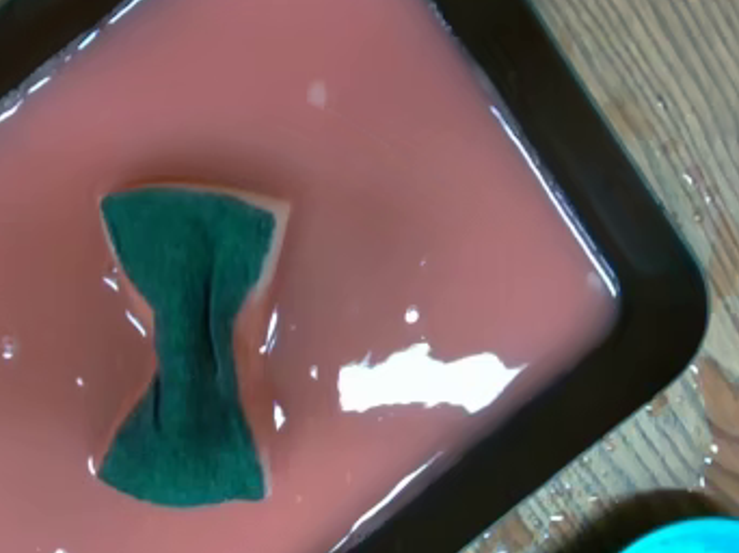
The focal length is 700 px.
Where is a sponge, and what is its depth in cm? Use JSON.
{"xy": [191, 236], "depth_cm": 18.6}
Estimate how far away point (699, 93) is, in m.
0.23
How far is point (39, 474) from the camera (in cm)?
22.0
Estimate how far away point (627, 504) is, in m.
0.25
